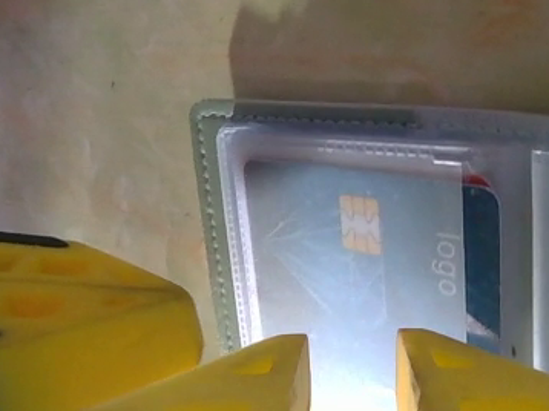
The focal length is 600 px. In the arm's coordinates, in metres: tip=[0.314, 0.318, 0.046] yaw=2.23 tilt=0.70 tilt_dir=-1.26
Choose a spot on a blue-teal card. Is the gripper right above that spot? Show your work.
Blue-teal card: pixel (338, 256)
Going straight down, the gripper lands at: (416, 311)
Gap right in the image ≈ -0.017 m
Gap up in the image ≈ 0.007 m
Image right, in the arm's axes = (cos(yaw), sin(yaw)) = (cos(2.23), sin(2.23)) = (-0.612, 0.790)
Image up, in the arm's axes = (-sin(yaw), cos(yaw)) = (-0.790, -0.612)
Move = gap right · image right + gap up · image up = -0.017 · (-0.612, 0.790) + 0.007 · (-0.790, -0.612) = (0.005, -0.018) m
Goal = tip + move = (0.314, 0.318) + (0.005, -0.018) = (0.319, 0.300) m
Length of the move = √(0.005² + (-0.018)²) = 0.019 m
Lined up (within 0.02 m)? 0.019 < 0.02, so yes
